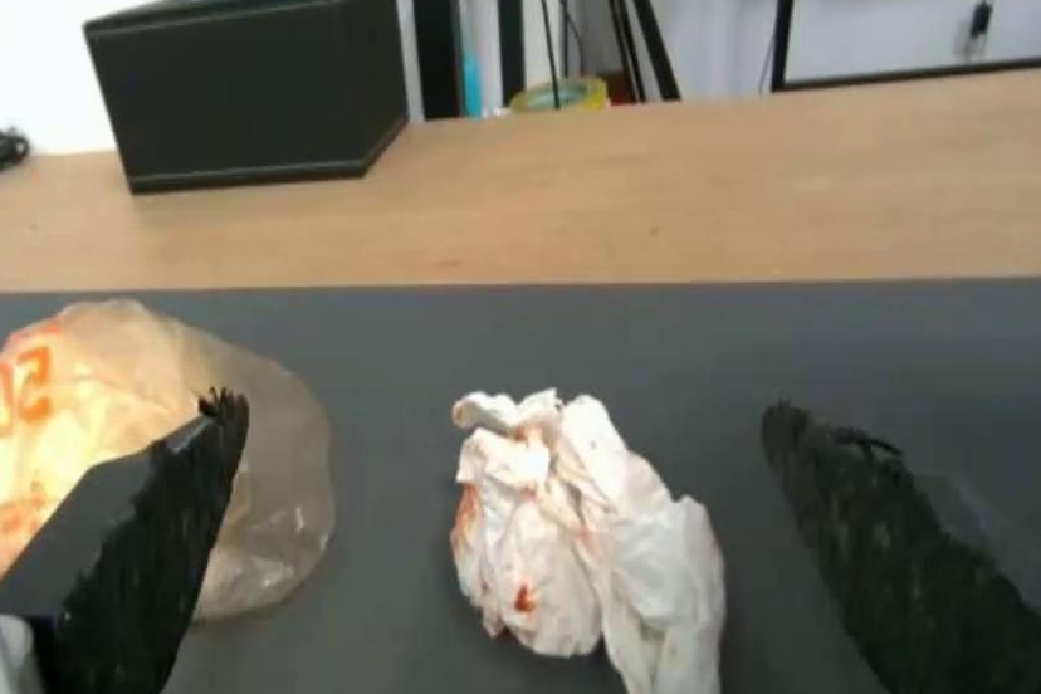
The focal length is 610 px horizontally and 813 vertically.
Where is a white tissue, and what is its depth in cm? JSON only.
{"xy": [576, 547], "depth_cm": 13.9}
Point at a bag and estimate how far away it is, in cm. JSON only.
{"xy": [103, 377], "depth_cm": 15.6}
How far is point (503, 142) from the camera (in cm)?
45.9
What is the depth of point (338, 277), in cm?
32.1
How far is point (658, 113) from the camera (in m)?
0.464
